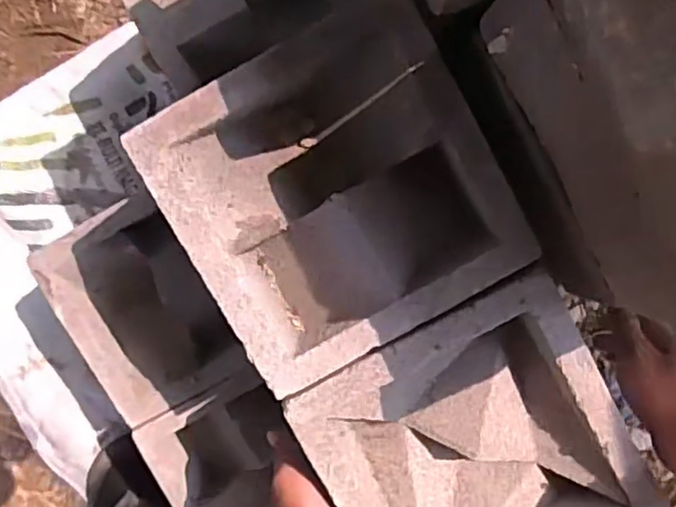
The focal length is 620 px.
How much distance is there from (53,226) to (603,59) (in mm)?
723

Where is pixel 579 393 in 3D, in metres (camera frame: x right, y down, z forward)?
(0.162, 0.093, 0.412)

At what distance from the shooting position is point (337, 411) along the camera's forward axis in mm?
431

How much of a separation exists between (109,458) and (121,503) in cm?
6.5

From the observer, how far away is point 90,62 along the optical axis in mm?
800

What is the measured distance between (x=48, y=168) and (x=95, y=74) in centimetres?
13.3

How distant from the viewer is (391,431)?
1.515 feet

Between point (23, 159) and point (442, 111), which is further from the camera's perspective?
point (23, 159)

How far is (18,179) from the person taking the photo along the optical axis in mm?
808

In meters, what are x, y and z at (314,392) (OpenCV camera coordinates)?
(-0.016, 0.093, 0.418)

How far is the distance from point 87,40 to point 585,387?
0.72m

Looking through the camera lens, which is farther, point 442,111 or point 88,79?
point 88,79

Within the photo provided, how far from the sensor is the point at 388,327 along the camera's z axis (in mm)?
409

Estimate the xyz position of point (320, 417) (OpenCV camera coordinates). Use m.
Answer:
(-0.011, 0.111, 0.421)

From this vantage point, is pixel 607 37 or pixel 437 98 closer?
pixel 607 37

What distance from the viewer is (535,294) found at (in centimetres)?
40.6

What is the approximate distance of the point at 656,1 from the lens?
0.21 m

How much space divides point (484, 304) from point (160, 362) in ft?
1.20

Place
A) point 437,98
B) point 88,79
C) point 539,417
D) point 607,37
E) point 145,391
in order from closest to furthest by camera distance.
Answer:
point 607,37 → point 437,98 → point 539,417 → point 145,391 → point 88,79

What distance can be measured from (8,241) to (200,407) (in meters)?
0.38

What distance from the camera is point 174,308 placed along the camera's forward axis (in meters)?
0.62

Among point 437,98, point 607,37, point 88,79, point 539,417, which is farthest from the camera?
point 88,79

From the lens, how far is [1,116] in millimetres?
810
